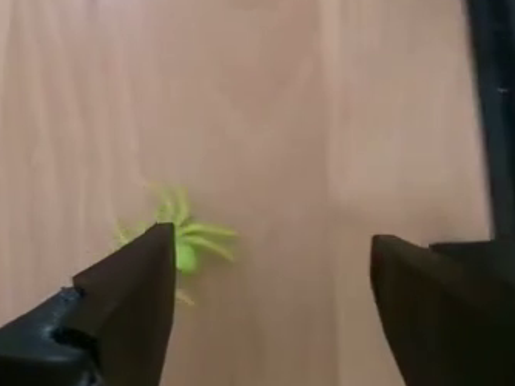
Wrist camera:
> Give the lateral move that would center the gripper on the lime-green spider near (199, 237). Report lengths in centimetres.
left 1.6 centimetres
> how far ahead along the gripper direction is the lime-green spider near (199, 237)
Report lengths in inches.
about 0.5 inches
